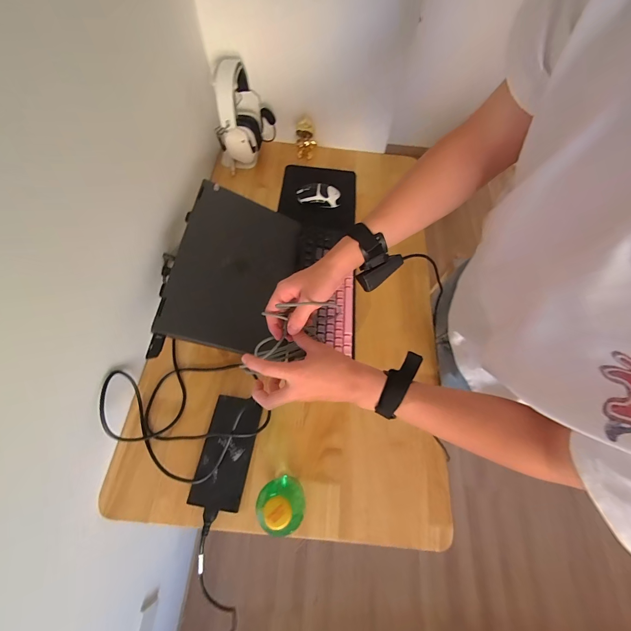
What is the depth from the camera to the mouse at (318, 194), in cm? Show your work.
Opposite edges: (296, 190), (339, 199)
Real size parallel to the image plane ≈ 12.2 cm
Apparent size = √((339 − 296)² + (199 − 190)²) = 44 px
Focal length ≈ 310 px
Distance from the camera = focal length × real size / apparent size = 310 × 12.2 / 44 = 86.0 cm
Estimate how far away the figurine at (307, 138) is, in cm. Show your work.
Opposite edges: (302, 116), (309, 159)
Real size parallel to the image plane ≈ 13.0 cm
Apparent size = √((309 − 302)² + (159 − 116)²) = 44 px
Distance from the camera = focal length × real size / apparent size = 310 × 13.0 / 44 = 91.6 cm
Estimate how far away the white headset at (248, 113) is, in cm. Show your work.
Opposite edges: (236, 55), (244, 169)
Real size parallel to the image plane ≈ 31.3 cm
Apparent size = √((244 − 236)² + (169 − 55)²) = 114 px
Distance from the camera = focal length × real size / apparent size = 310 × 31.3 / 114 = 85.1 cm
